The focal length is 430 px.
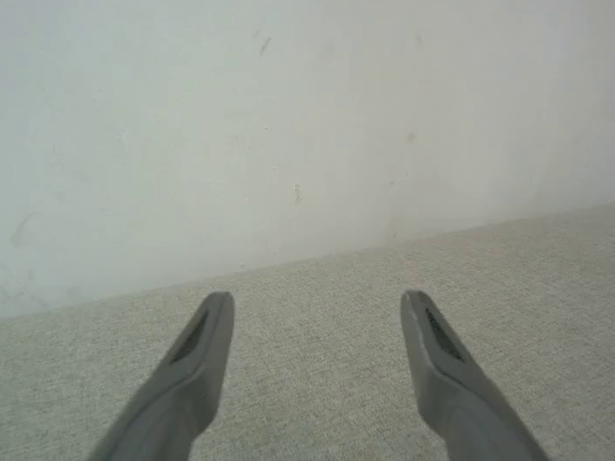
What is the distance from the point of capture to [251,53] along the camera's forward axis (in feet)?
1.129

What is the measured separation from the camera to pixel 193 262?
40.4 centimetres

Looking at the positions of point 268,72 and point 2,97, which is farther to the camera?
point 268,72

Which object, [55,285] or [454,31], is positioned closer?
[55,285]

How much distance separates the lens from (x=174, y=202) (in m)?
0.372

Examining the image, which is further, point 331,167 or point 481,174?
point 481,174

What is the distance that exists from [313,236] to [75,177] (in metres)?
0.217

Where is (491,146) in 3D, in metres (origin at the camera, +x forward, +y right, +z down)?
(0.489, 0.214, -0.098)

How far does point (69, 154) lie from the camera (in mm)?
326

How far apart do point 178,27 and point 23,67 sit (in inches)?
4.15

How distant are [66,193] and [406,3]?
32.3 cm

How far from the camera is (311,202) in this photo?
1.396 feet

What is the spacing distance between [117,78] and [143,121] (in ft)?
0.114

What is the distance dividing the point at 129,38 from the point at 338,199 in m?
0.228

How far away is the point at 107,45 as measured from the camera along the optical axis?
305mm

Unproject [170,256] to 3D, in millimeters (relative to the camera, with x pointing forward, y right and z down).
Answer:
(392, -123, 23)

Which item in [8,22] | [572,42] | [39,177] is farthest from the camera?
[572,42]

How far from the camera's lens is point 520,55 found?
0.448m

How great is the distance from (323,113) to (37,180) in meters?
0.234

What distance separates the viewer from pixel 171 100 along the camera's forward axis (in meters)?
0.337

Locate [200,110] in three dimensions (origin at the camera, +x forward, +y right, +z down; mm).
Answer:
(348, -84, -95)

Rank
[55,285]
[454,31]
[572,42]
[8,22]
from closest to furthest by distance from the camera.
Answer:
1. [8,22]
2. [55,285]
3. [454,31]
4. [572,42]

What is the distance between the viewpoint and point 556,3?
17.21 inches
